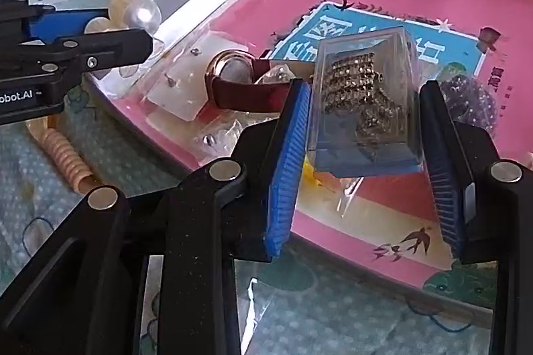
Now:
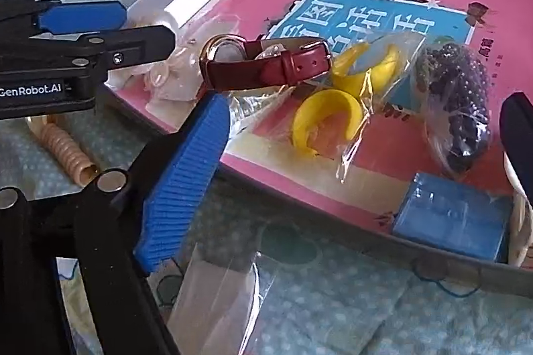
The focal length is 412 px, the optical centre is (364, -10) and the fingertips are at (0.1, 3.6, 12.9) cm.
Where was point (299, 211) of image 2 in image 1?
[297, 239]
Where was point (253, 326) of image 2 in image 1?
[246, 347]
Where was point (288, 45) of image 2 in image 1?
[295, 68]
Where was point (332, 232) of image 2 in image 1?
[328, 261]
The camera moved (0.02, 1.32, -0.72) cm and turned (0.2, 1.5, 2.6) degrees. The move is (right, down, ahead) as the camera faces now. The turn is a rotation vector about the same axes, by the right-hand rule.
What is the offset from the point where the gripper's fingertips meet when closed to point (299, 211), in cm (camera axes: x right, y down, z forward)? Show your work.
Same point in image 1: (297, 239)
Lens distortion: too large to triangulate
Depth ≈ 14.9 cm
Right of the camera ≈ -2.7 cm
Down from the camera ≈ 9.0 cm
Offset = (right, down, depth) − fingertips = (-2.7, 9.0, 14.9) − (0.1, 3.6, 12.9) = (-2.8, 5.4, 2.0) cm
If I closed now, would that point be between the fingertips? no
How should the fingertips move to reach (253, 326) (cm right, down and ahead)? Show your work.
Same point in image 1: (246, 347)
Lens distortion: too large to triangulate
Depth ≈ 12.6 cm
Right of the camera ≈ -4.7 cm
Down from the camera ≈ 14.2 cm
Offset = (right, down, depth) − fingertips = (-4.7, 14.2, 12.6) − (0.1, 3.6, 12.9) = (-4.8, 10.6, -0.3) cm
If I closed now, would that point be between the fingertips? no
